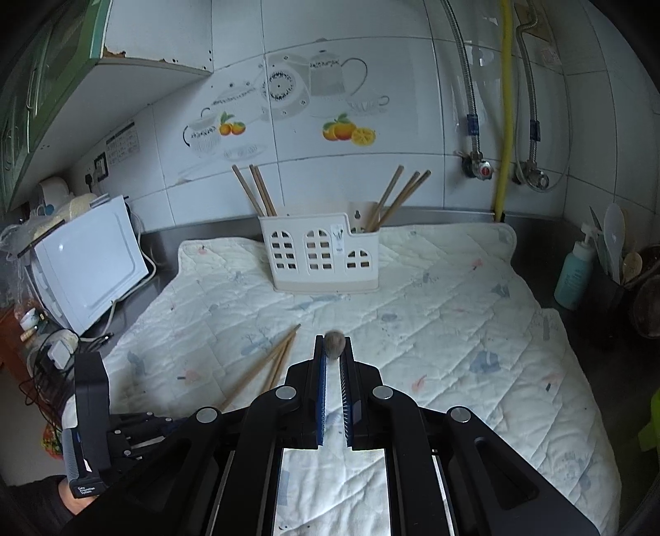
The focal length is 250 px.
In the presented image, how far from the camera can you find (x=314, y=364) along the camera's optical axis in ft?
0.316

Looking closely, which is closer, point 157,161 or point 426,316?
point 426,316

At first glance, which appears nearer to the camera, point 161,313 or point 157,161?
point 161,313

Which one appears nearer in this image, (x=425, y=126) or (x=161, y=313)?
(x=425, y=126)

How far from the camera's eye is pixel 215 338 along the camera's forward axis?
14.25 inches

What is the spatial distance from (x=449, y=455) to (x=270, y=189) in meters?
0.539

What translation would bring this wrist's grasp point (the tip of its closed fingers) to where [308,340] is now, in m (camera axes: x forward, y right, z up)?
(0.217, -0.029, -0.047)

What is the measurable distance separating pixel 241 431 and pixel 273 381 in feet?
0.797

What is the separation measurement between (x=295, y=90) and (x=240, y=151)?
174mm

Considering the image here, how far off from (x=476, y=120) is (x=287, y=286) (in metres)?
0.463

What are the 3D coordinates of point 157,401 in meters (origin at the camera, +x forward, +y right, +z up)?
(0.254, -0.230, -0.162)

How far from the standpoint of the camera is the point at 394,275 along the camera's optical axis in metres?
0.472

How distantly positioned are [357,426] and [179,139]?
661 mm

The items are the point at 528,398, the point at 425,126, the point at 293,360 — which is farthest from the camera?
the point at 425,126

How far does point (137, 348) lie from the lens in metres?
0.343

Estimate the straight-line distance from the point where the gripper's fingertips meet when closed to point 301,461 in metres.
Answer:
0.155

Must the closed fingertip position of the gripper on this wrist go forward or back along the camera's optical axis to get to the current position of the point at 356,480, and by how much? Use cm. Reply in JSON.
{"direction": "forward", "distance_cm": 4.7}

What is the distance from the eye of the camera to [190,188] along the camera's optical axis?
1.737 feet

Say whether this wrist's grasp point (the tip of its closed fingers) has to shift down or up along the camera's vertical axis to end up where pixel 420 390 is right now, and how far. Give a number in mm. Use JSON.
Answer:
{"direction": "down", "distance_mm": 86}

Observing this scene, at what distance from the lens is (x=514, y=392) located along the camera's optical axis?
0.216 metres

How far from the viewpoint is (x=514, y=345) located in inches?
10.73

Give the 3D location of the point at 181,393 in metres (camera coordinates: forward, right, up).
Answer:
(0.270, -0.194, -0.148)

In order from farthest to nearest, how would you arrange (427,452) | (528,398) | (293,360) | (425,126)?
1. (425,126)
2. (293,360)
3. (528,398)
4. (427,452)

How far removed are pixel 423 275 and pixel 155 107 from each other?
75.5 cm

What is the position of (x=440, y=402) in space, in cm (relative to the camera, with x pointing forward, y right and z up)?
(23.5, 12.0, -13.2)

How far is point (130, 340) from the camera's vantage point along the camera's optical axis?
0.363m

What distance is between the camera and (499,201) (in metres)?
0.413
